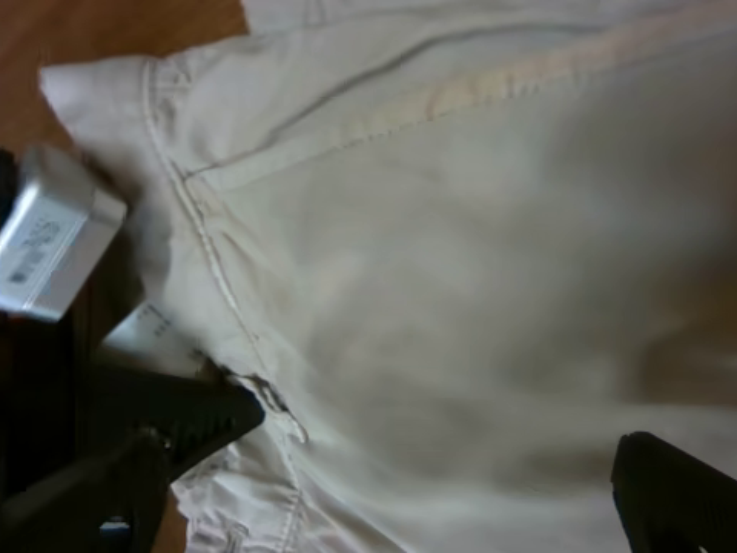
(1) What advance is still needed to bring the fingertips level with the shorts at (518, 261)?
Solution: 7.3 cm
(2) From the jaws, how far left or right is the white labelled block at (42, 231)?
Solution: left 9.5 cm
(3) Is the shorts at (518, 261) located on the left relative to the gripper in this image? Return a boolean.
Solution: false
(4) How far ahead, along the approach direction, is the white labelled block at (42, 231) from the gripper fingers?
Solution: 5.5 cm
